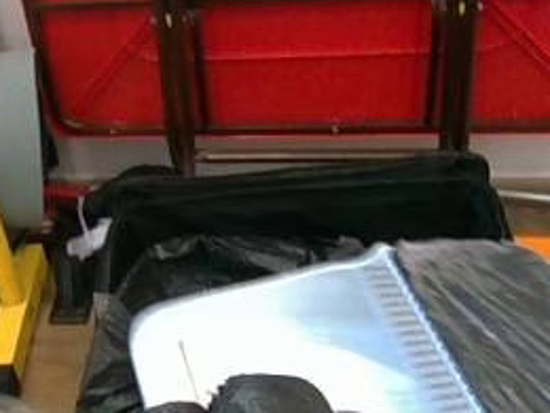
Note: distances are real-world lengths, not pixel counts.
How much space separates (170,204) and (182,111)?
242 mm

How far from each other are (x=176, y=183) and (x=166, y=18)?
257mm

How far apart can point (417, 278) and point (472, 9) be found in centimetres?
76.4

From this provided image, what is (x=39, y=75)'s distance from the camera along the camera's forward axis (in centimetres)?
128.5

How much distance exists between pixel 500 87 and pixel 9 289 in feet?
2.48

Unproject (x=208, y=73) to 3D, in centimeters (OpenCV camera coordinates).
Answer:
(-9.9, -19.3, 128.5)

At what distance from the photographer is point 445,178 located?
1.05 meters

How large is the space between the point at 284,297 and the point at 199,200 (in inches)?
22.62

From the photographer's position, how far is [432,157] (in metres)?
1.05

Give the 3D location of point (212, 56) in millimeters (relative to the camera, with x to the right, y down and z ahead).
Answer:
(-92, -214, 1269)

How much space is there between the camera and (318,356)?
489 millimetres

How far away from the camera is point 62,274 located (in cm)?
133.3

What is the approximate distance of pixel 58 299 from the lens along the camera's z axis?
4.358 feet

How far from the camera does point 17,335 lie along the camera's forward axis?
1.20 m

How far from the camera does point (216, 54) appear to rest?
4.155ft

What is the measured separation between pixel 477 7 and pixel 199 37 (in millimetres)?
374

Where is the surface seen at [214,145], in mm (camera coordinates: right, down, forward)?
(-94, -92, 1345)

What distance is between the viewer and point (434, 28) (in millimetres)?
1211
